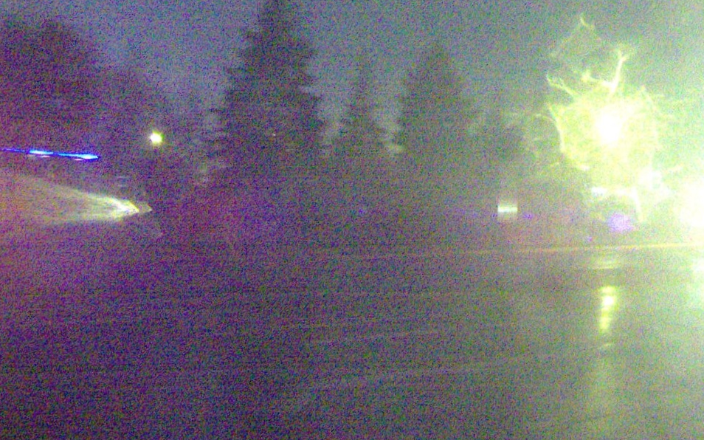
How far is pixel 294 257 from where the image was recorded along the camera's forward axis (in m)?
21.0

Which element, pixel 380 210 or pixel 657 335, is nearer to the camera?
pixel 657 335

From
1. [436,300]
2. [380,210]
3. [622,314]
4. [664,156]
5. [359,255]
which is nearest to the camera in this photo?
[622,314]

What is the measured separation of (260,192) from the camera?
26.5 meters

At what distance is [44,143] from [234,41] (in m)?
14.8

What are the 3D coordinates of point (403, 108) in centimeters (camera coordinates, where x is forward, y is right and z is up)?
(4066, 296, 600)

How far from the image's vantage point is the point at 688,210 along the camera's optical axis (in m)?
40.0

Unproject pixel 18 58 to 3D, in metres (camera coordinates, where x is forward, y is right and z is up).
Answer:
(21.64, -9.50, 4.44)

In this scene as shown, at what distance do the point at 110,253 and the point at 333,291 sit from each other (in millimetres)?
8222

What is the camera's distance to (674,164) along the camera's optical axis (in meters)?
51.5

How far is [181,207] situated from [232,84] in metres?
10.4

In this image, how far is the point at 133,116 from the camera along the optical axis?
2398cm

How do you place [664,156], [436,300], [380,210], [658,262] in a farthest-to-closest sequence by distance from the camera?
[664,156] > [380,210] > [658,262] > [436,300]

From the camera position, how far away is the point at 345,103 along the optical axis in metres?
38.4

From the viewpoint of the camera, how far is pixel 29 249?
20.8 metres

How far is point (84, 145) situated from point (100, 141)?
677 mm

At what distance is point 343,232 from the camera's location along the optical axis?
27043 millimetres

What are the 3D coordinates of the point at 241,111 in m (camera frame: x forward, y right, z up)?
(33.77, -4.99, 4.79)

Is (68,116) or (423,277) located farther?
(68,116)

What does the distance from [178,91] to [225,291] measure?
20.6 meters

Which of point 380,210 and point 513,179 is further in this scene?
point 380,210

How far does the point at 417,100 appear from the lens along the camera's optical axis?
132ft

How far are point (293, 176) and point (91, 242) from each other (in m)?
7.32
